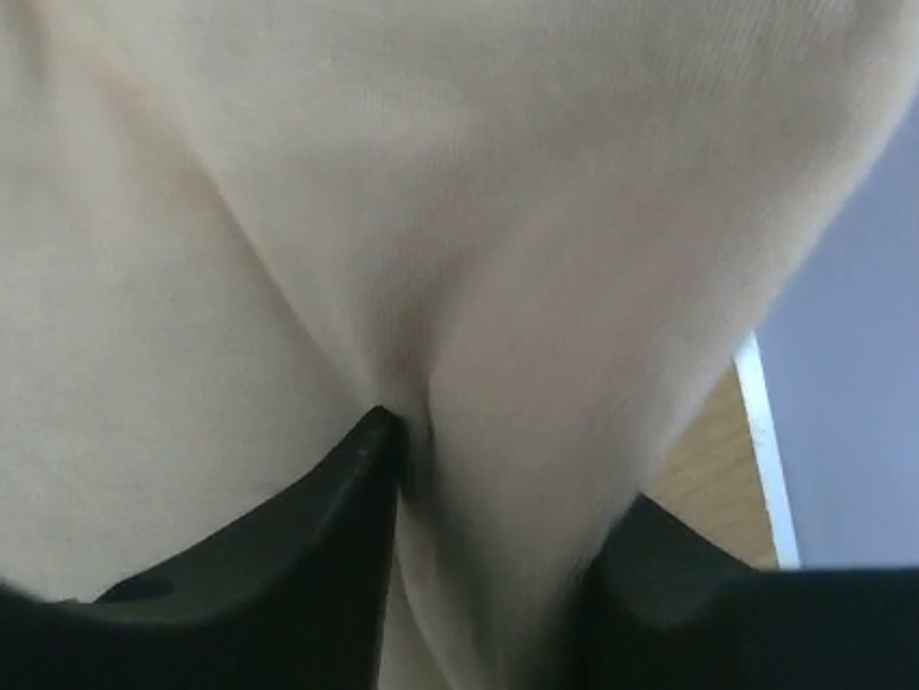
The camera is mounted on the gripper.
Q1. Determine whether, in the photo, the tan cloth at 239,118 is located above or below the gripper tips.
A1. above

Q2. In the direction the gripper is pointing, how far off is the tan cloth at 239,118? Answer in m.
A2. 0.034m

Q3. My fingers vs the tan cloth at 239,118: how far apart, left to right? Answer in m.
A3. 0.037m to the left

